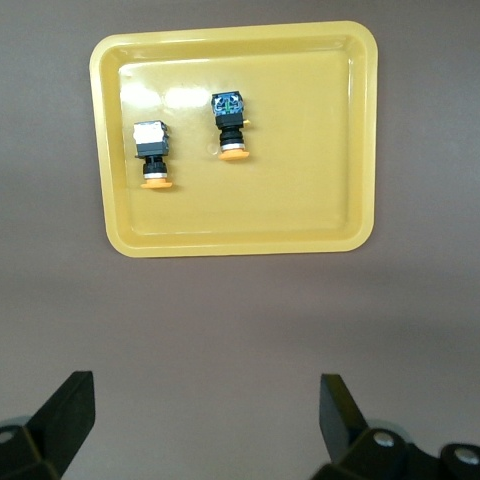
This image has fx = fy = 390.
How much further along its pointing direction must the tool tip go to reach the level of the yellow tray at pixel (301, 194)? Answer in mm. No need to be exact.
Answer:
Approx. 348 millimetres
Work out how far left or right the yellow tray is from the claw. Answer in mm. No need to be exact.
Answer:
98 millimetres to the right
